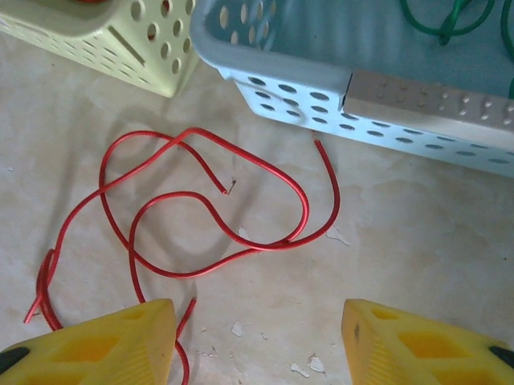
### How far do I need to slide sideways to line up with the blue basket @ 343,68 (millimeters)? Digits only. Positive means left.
-29

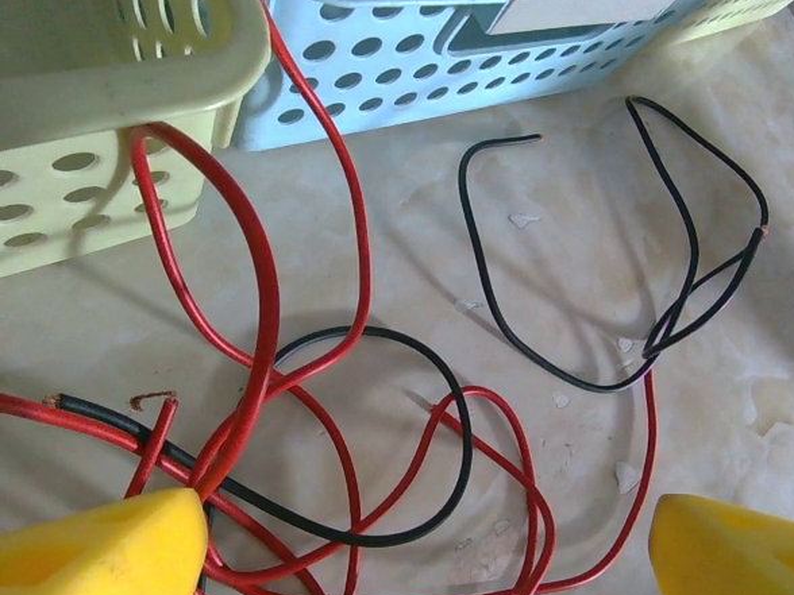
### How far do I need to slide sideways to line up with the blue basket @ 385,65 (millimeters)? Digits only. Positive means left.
13

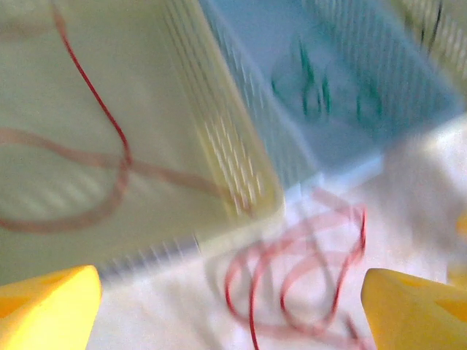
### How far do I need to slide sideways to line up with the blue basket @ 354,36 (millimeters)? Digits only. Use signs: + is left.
-153

